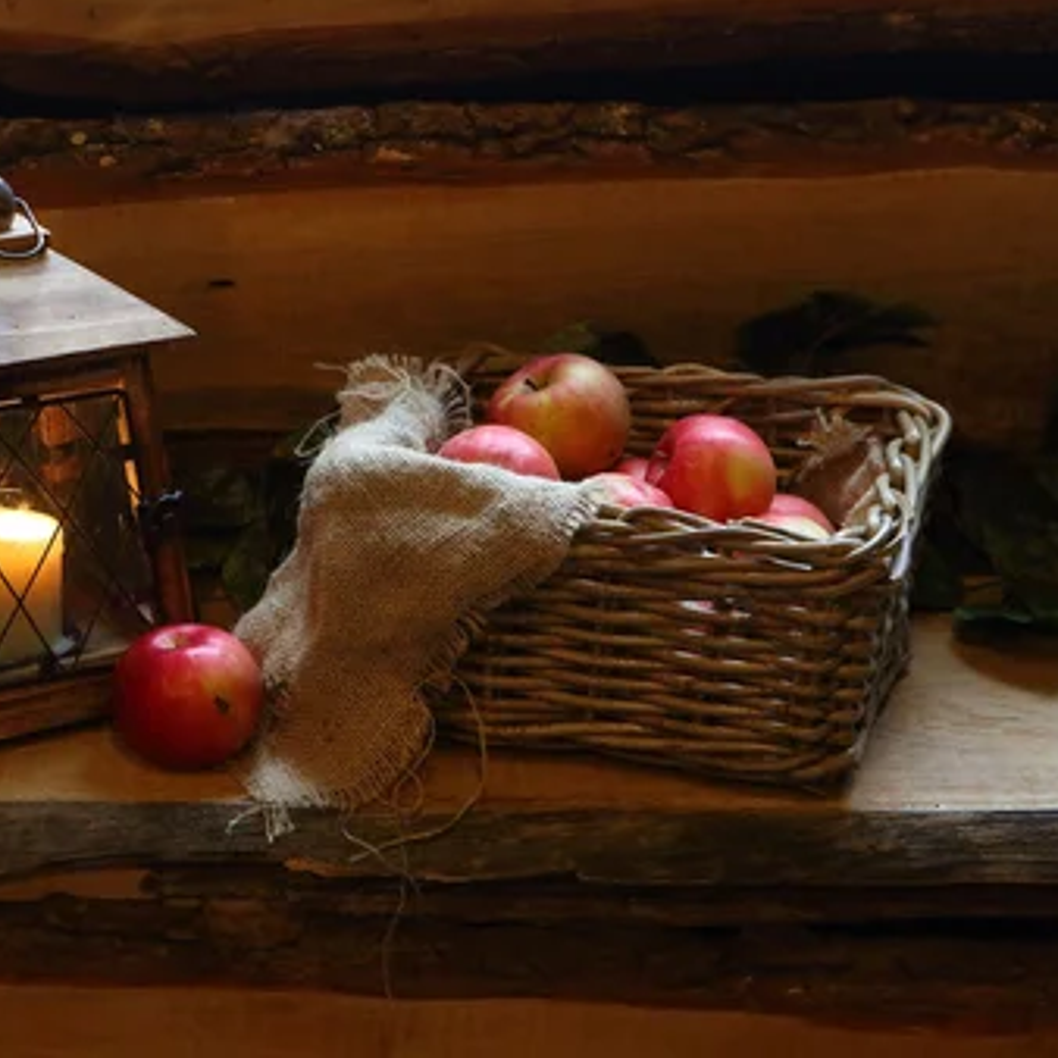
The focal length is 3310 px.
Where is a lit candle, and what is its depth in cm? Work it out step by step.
Position in the image: (10, 583)
Edge pixels: (17, 662), (20, 511)
Span in pixels = sqrt((20 - 17)**2 + (662 - 511)**2) = 151 px
Real span ~ 7.8 cm
Depth = focal length * real span / span in pixels = 3310 * 7.8 / 151 = 171.0 cm
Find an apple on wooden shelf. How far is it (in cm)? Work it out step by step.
Position in the image: (186, 696)
Edge pixels: (114, 708), (261, 680)
Span in pixels = sqrt((261 - 114)**2 + (708 - 680)**2) = 150 px
Real span ~ 7.8 cm
Depth = focal length * real span / span in pixels = 3310 * 7.8 / 150 = 172.1 cm
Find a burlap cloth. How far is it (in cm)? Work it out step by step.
Position in the image: (386, 590)
Edge pixels: (280, 834), (461, 383)
Span in pixels = sqrt((461 - 280)**2 + (834 - 383)**2) = 486 px
Real span ~ 25.1 cm
Depth = focal length * real span / span in pixels = 3310 * 25.1 / 486 = 170.9 cm
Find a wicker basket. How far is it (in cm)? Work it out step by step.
Position in the image: (715, 596)
Edge pixels: (452, 734), (946, 433)
Span in pixels = sqrt((946 - 452)**2 + (734 - 433)**2) = 578 px
Real span ~ 29.6 cm
Depth = focal length * real span / span in pixels = 3310 * 29.6 / 578 = 169.5 cm
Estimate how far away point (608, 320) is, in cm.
195.6
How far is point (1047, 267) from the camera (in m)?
1.951
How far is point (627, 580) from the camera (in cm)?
167.6
